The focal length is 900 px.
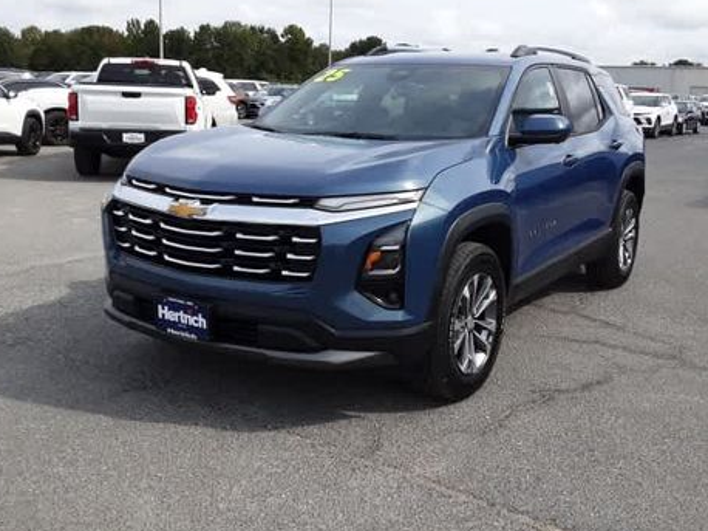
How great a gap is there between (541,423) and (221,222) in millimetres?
1790

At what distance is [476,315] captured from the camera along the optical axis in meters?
4.63

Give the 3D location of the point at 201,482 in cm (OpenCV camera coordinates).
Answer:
(-61, 87, 366)

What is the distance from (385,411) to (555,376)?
3.66ft

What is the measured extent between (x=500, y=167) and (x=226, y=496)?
225 centimetres

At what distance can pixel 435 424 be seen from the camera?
428cm

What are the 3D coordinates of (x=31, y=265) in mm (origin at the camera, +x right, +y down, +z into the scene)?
(-2667, -2, 7501)

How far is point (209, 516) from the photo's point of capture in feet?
11.1

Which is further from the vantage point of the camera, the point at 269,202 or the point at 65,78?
the point at 65,78

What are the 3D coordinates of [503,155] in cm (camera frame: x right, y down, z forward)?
(81, -59, 483)

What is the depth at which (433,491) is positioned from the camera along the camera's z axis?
3611 mm

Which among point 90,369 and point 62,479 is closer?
point 62,479

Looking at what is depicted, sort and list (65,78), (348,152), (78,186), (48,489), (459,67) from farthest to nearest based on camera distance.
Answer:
(65,78), (78,186), (459,67), (348,152), (48,489)

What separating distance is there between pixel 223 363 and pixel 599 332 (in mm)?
2515

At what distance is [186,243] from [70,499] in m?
1.26

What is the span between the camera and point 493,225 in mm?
4664

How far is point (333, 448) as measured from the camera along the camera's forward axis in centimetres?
401

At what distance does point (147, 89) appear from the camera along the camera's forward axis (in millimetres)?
13098

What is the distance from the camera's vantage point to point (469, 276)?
4435 millimetres

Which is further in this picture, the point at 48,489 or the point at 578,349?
the point at 578,349

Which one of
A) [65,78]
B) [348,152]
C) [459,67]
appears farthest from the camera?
[65,78]

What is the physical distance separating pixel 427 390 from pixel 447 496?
0.87 meters

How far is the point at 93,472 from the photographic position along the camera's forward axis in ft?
12.2
